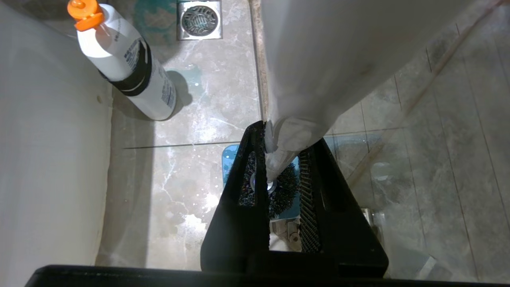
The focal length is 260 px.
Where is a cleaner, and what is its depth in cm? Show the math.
Location: (133, 75)
Endpoints: (100, 74), (143, 38)
Apparent size = sqrt((143 - 100)**2 + (74 - 38)**2) = 56 px
True size ~ 8.0 cm
Distance = focal length * true size / apparent size = 260 * 8.0 / 56 = 37.1 cm
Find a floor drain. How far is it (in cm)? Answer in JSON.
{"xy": [199, 18], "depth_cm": 57.6}
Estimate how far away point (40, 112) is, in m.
0.342
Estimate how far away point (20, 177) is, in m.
0.305
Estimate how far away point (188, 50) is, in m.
0.557
